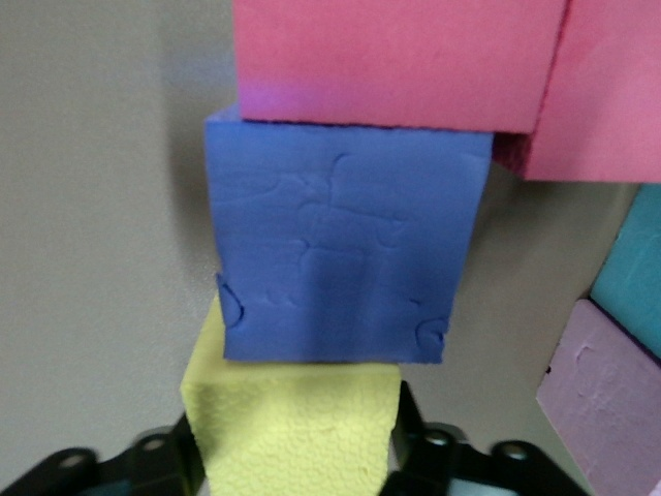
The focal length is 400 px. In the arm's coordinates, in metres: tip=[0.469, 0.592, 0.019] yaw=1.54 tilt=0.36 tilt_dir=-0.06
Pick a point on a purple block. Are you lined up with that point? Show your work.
Purple block: pixel (605, 408)
Spot straight below the gripper: (309, 357)
Gap right in the picture: about 0.116 m
Gap up in the picture: about 0.003 m
Picture right, in the arm's axes = (cos(yaw), sin(yaw)) = (cos(1.54), sin(1.54)) = (0.031, 1.000)
Picture up, in the arm's axes = (-sin(yaw), cos(yaw)) = (-1.000, 0.031)
Move = gap right * picture right + gap up * picture up = 0.116 * (0.031, 1.000) + 0.003 * (-1.000, 0.031) = (0.001, 0.116) m
Goal = tip + move = (0.469, 0.592) + (0.001, 0.116) = (0.470, 0.708) m
Length of the move = sqrt(0.001^2 + 0.116^2) = 0.116 m
Lined up (within 0.02 m)? 0.116 >= 0.02, so no
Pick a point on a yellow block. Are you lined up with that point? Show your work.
Yellow block: pixel (294, 428)
Spot straight below the gripper: (309, 357)
Gap right in the picture: about 0.000 m
Gap up in the picture: about 0.030 m, after correcting for the viewing angle (in raw pixels, the point is below the landing spot)
Picture right, in the arm's axes = (cos(yaw), sin(yaw)) = (cos(1.54), sin(1.54)) = (0.031, 1.000)
Picture up, in the arm's axes = (-sin(yaw), cos(yaw)) = (-1.000, 0.031)
Move = gap right * picture right + gap up * picture up = 0.000 * (0.031, 1.000) + 0.030 * (-1.000, 0.031) = (-0.030, 0.001) m
Goal = tip + move = (0.469, 0.592) + (-0.030, 0.001) = (0.439, 0.593) m
Length of the move = sqrt((-0.030)^2 + 0.001^2) = 0.030 m
Lined up (within 0.02 m)? 0.030 >= 0.02, so no
